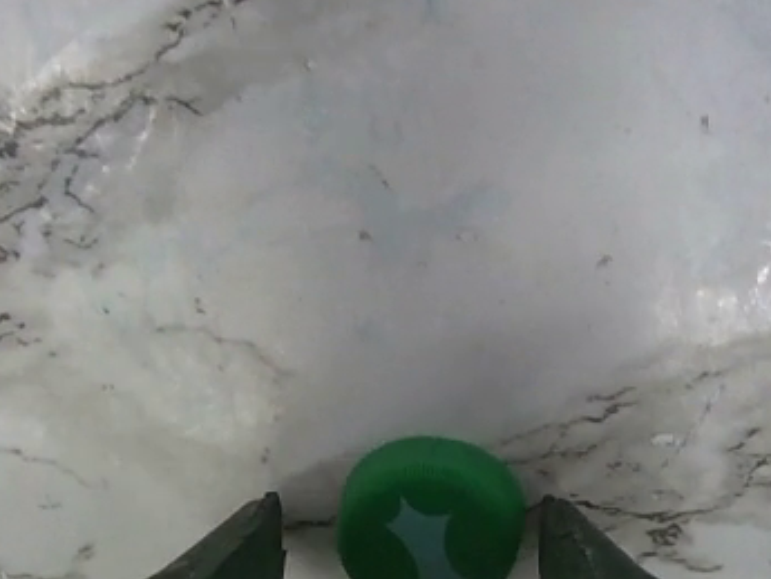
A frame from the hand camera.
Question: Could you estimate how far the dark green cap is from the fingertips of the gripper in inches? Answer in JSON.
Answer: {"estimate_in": 0.2}

